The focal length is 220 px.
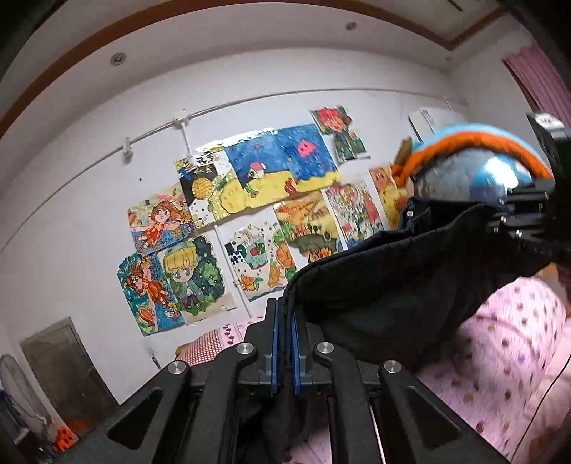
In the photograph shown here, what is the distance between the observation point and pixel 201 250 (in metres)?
0.921

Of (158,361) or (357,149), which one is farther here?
(357,149)

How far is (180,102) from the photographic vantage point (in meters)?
0.907

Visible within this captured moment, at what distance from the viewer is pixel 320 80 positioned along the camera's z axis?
107.7cm

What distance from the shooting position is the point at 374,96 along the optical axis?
1.158 meters

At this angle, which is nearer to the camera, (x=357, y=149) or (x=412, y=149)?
(x=412, y=149)

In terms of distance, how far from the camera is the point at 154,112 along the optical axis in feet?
2.876

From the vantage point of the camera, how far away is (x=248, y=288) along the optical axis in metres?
0.963

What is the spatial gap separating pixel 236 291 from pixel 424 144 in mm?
999

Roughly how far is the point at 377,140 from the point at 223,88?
3.125ft

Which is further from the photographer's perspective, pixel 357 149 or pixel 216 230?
pixel 357 149

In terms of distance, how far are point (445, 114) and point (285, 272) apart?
1686 mm

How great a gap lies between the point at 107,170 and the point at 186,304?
820mm

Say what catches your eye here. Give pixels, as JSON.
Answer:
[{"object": "large black garment", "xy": [393, 286]}, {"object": "pink dotted sheet", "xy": [510, 357]}]

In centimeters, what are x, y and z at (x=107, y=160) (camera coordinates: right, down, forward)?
(-92.0, -47.0, 82.1)

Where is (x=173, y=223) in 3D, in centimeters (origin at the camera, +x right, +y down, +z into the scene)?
(-48.5, -11.5, 89.5)

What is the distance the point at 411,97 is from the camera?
4.106ft

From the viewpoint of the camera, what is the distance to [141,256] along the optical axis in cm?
85.9
